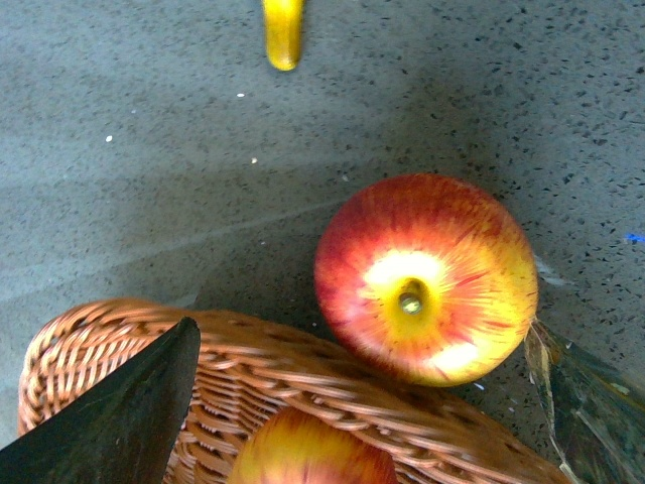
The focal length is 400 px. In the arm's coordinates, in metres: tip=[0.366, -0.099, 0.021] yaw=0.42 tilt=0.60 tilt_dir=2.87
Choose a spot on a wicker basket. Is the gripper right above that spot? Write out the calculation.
Wicker basket: at (258, 367)
Going straight down, the gripper lands at: (390, 304)
Gap right in the image ≈ -0.041 m
Gap up in the image ≈ -0.026 m
Image right, in the arm's axes = (cos(yaw), sin(yaw)) = (cos(0.42), sin(0.42)) = (0.913, 0.408)
Image up, in the arm's axes = (-sin(yaw), cos(yaw)) = (-0.408, 0.913)
Move = gap right * image right + gap up * image up = -0.041 * (0.913, 0.408) + (-0.026) * (-0.408, 0.913) = (-0.027, -0.040) m
New position = tip + move = (0.366, -0.099) + (-0.027, -0.040) = (0.339, -0.139) m
Length of the move = sqrt((-0.027)^2 + (-0.040)^2) = 0.048 m
Lined up (within 0.02 m)? 0.048 >= 0.02, so no
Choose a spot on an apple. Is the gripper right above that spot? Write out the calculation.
Apple: at (426, 274)
Going straight down, the gripper lands at: (390, 304)
Gap right in the image ≈ 0.011 m
Gap up in the image ≈ 0.012 m
Image right, in the arm's axes = (cos(yaw), sin(yaw)) = (cos(0.42), sin(0.42)) = (0.913, 0.408)
Image up, in the arm's axes = (-sin(yaw), cos(yaw)) = (-0.408, 0.913)
Move = gap right * image right + gap up * image up = 0.011 * (0.913, 0.408) + 0.012 * (-0.408, 0.913) = (0.005, 0.015) m
New position = tip + move = (0.366, -0.099) + (0.005, 0.015) = (0.371, -0.084) m
Length of the move = sqrt(0.005^2 + 0.015^2) = 0.016 m
Lined up (within 0.02 m)? 0.016 < 0.02, so yes
